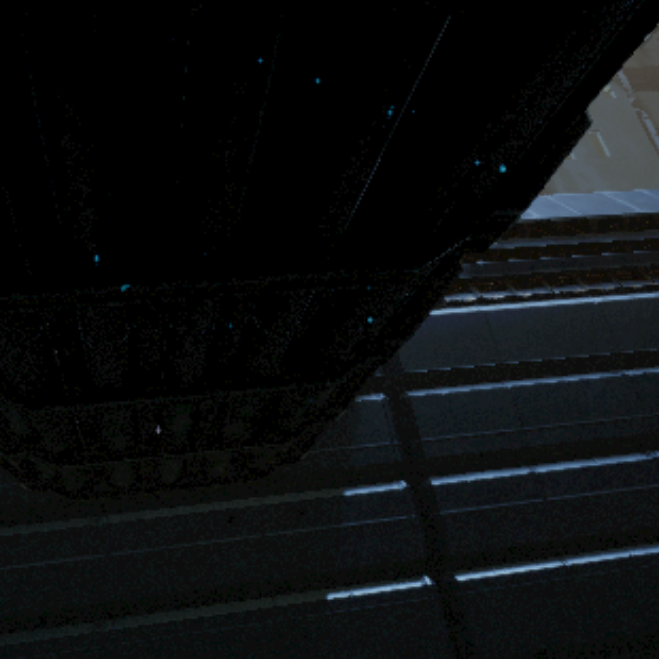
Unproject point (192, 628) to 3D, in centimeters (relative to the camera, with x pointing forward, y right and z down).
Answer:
(627, -130, 271)

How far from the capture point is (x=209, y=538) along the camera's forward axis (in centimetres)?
661

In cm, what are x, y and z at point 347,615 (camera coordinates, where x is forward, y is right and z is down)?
(669, 10, 266)

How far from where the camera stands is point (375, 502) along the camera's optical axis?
23.6 feet

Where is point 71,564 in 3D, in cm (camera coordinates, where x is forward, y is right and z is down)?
(619, -244, 218)

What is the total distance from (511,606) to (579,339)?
319cm

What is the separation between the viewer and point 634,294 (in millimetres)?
9639

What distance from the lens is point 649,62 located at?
110 ft

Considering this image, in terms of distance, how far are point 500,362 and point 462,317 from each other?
65 centimetres

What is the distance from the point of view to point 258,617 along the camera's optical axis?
6464 mm

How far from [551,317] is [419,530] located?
3.11m

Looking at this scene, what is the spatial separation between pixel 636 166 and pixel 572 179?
116 inches

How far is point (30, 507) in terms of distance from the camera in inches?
248

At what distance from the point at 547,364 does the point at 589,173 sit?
21442 millimetres

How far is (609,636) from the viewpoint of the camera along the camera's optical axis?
727 cm

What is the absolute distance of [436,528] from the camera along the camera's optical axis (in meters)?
7.30

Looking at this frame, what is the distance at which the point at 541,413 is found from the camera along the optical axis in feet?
26.5
